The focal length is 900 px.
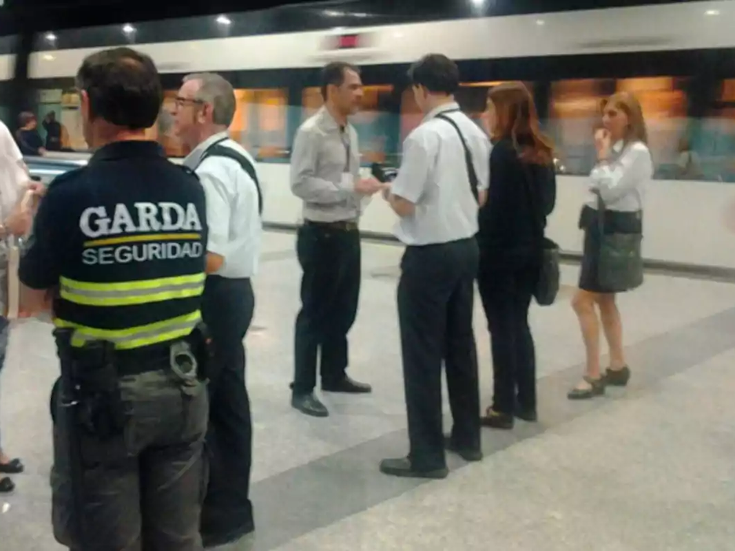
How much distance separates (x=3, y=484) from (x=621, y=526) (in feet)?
7.27

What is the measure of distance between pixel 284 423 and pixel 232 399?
136 cm

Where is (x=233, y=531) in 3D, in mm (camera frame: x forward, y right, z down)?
(2872, -426, 816)

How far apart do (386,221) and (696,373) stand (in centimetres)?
551

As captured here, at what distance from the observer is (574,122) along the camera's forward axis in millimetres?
8237

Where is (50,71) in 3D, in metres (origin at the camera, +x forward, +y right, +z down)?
(7.59, -2.66, -1.71)

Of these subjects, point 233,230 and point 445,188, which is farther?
point 445,188

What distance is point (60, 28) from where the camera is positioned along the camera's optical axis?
3472 millimetres

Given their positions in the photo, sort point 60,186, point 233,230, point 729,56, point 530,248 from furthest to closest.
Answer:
point 729,56
point 530,248
point 233,230
point 60,186

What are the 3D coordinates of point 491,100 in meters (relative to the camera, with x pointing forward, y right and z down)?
(3.96, 0.55, -0.77)

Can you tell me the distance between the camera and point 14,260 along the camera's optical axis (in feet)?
10.3

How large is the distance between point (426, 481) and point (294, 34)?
6765 mm

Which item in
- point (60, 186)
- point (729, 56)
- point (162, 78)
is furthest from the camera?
point (729, 56)

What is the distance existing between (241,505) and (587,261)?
242cm

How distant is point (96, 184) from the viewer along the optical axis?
1894 millimetres

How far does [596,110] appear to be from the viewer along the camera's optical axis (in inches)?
316

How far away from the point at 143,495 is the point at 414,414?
1.55 metres

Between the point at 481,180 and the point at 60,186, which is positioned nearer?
the point at 60,186

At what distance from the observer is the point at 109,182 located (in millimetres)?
1904

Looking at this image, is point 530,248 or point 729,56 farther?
point 729,56

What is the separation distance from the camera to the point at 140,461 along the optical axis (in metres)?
2.05

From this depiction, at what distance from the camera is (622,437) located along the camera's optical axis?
13.1ft

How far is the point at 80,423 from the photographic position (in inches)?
75.9
